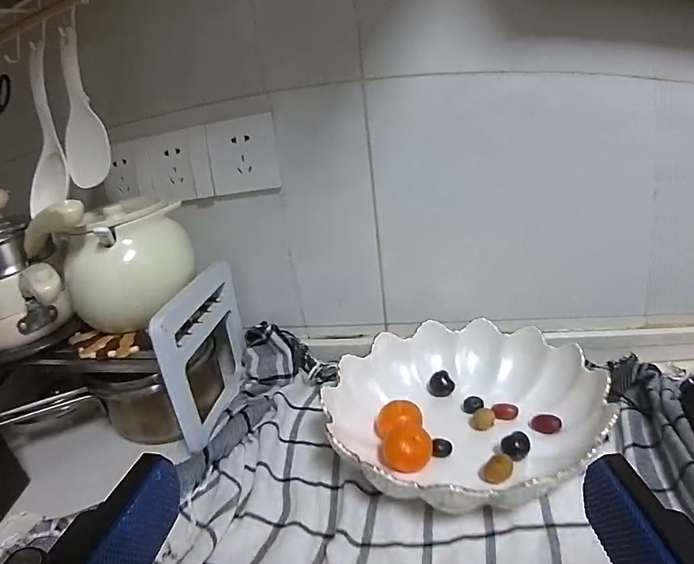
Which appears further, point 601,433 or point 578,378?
point 578,378

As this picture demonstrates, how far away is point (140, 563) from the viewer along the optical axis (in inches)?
3.49

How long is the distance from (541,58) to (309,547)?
537mm

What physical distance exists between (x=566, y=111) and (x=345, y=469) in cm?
44.6

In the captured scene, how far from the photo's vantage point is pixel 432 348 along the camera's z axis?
56.9 cm

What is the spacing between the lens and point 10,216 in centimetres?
52.1

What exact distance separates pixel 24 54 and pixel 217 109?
10.44 inches

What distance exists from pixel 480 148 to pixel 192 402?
0.41m

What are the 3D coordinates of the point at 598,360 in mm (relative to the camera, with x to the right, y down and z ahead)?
(321, 97, 566)

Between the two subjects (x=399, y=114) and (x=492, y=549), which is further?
(x=399, y=114)

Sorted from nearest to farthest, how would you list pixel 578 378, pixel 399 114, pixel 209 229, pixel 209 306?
pixel 578 378, pixel 399 114, pixel 209 306, pixel 209 229

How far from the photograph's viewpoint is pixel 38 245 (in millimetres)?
483

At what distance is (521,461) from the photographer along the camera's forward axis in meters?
0.42

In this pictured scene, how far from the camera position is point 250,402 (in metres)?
0.55

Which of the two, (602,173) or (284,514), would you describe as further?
(602,173)

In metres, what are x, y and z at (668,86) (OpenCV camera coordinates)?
(0.362, -0.233, 0.446)

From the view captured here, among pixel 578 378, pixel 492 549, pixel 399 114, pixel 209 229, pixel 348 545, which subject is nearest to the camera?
pixel 492 549

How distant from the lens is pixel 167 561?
1.174 ft

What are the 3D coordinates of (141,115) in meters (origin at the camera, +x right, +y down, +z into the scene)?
(-0.264, -0.216, 0.569)

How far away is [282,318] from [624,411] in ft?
1.43

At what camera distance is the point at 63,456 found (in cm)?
51.5

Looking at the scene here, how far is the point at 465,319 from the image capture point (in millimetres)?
600

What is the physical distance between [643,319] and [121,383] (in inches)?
24.92
